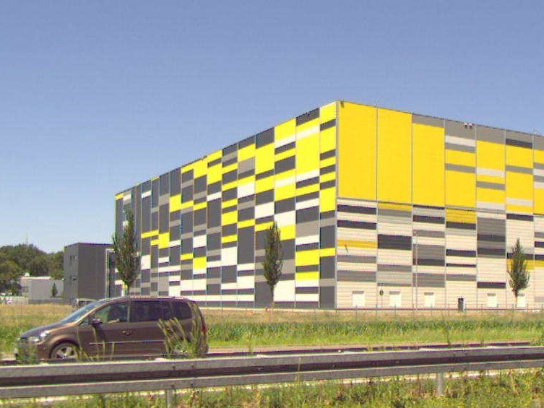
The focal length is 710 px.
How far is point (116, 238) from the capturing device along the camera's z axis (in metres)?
63.4

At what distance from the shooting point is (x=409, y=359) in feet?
29.9

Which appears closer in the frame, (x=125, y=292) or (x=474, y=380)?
(x=474, y=380)

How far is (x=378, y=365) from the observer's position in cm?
883

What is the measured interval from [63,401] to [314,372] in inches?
124

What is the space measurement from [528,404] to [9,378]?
5.80 metres

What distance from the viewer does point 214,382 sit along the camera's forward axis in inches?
312

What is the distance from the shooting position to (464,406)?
8413 mm

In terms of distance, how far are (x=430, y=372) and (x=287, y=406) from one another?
2727 millimetres

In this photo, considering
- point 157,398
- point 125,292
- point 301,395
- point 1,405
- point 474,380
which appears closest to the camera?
point 1,405

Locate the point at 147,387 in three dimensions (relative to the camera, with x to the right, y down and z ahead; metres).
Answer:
(-1.43, 2.02, 7.98)

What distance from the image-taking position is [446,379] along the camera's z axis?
1047 cm

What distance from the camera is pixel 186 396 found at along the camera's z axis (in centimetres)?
823

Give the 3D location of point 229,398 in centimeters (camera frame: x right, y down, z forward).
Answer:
(-53, 233, 869)

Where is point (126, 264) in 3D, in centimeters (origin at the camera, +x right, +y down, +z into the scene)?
(-1295, 519, 6275)

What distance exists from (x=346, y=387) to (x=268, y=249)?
61588 millimetres

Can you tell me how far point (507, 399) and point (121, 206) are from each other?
213 ft

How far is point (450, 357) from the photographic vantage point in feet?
30.9

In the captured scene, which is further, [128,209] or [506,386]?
[128,209]

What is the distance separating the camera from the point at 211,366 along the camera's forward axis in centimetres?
775

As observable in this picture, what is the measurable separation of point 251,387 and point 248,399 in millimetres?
203

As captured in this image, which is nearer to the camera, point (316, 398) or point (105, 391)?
point (105, 391)

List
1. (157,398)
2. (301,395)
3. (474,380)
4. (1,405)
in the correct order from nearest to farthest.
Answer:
(1,405), (157,398), (301,395), (474,380)
